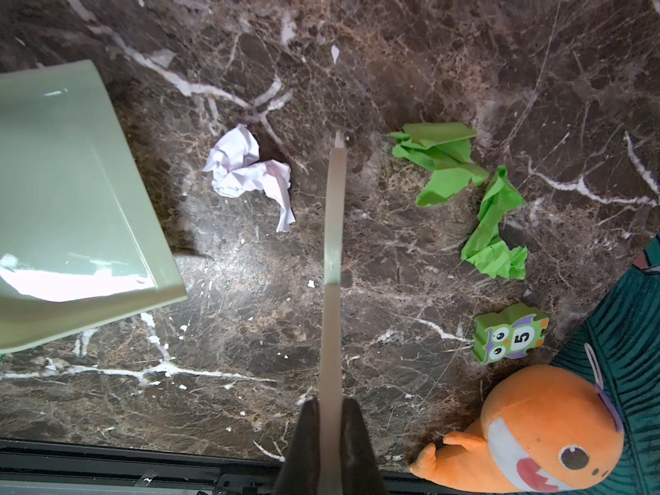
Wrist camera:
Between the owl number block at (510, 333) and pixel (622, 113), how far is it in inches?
approx. 7.6 inches
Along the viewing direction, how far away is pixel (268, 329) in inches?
approx. 9.9 inches
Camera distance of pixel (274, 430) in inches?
approx. 11.9 inches
